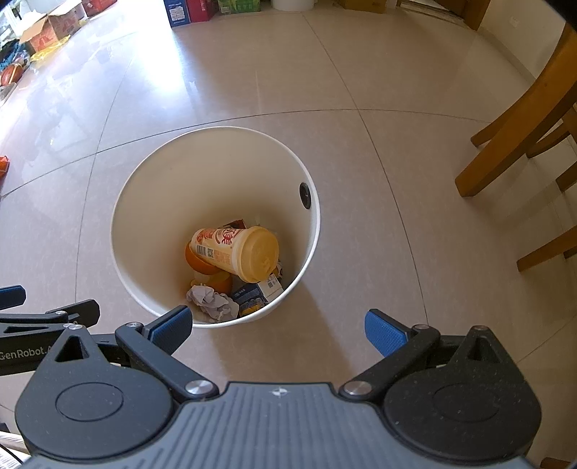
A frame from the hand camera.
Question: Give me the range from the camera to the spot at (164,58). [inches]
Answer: 30.8 inches

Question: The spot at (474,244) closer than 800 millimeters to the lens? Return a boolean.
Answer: true

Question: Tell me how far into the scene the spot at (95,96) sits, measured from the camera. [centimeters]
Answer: 72.4 centimeters

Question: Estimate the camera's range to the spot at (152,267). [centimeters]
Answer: 34.0 centimeters

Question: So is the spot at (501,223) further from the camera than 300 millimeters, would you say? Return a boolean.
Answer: true

